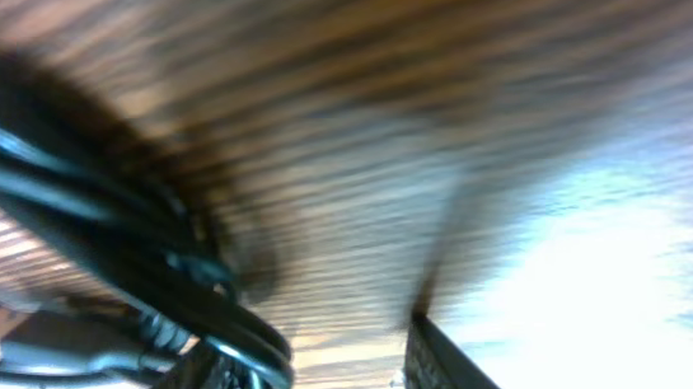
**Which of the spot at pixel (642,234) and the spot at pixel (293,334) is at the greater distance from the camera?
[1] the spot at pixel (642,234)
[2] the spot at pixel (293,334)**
2

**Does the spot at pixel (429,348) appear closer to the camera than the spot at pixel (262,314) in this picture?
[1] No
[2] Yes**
2

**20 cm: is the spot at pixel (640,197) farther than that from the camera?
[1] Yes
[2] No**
2

